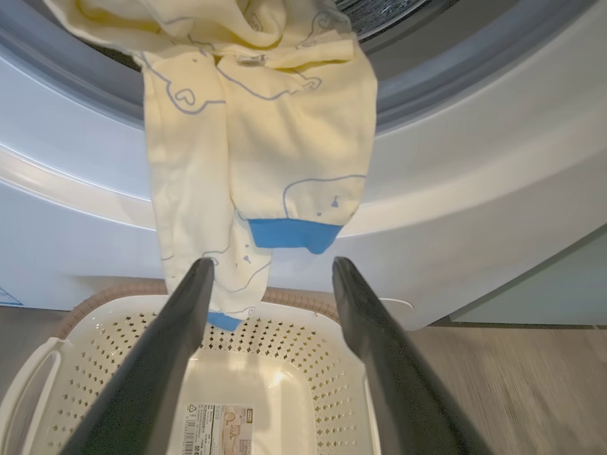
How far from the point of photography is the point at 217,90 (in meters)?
0.15

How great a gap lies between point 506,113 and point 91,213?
10.54 inches

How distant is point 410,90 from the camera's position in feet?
0.53

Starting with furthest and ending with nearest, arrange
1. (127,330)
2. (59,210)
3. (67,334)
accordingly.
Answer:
(127,330), (67,334), (59,210)

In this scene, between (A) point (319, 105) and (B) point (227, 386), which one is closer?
(A) point (319, 105)

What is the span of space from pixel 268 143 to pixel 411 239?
0.471 ft

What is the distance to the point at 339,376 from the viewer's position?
339 mm

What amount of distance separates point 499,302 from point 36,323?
582mm

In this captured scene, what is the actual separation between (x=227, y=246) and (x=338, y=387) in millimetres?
225

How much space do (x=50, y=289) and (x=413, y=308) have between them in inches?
16.20

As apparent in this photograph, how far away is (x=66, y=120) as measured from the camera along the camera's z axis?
0.16 meters

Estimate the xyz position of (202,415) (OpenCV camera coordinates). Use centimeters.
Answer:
(-11.8, 22.2, 35.3)

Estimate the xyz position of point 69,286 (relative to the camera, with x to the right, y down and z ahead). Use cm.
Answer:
(-24.6, 6.3, 29.9)

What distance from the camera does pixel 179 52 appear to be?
15.1 centimetres

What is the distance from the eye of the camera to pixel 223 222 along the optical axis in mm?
190

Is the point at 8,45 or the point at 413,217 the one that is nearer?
the point at 8,45

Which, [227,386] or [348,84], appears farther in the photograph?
[227,386]

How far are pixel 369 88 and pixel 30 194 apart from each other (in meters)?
0.22

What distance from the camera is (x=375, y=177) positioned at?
0.699 feet

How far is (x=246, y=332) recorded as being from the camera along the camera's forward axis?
363 mm

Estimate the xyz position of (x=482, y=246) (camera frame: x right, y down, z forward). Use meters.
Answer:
(0.145, 0.015, 0.264)

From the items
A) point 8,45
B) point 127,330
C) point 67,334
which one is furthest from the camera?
point 127,330

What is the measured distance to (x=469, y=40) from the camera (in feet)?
0.48
